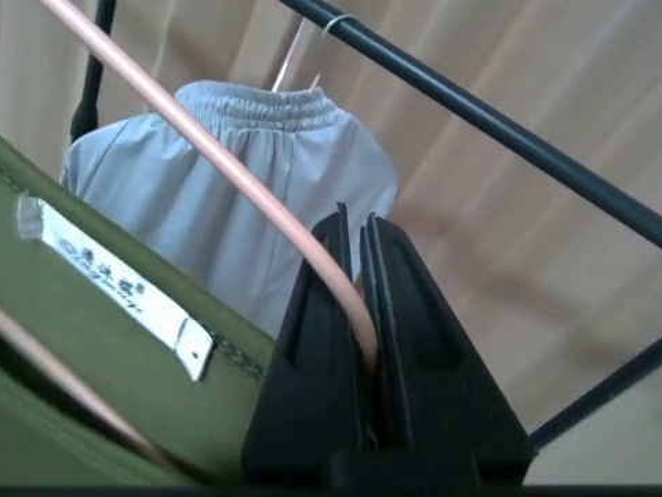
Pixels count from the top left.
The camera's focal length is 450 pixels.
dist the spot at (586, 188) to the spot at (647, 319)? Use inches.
Roughly 17.7 in.
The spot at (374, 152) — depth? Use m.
Looks like 0.598 m.
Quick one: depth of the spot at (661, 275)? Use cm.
It's roughly 63.6 cm from the lens.
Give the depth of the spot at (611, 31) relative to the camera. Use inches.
Estimated at 19.7 in.
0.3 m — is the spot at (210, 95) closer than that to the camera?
no
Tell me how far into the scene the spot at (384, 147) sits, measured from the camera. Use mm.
Around 647 mm.
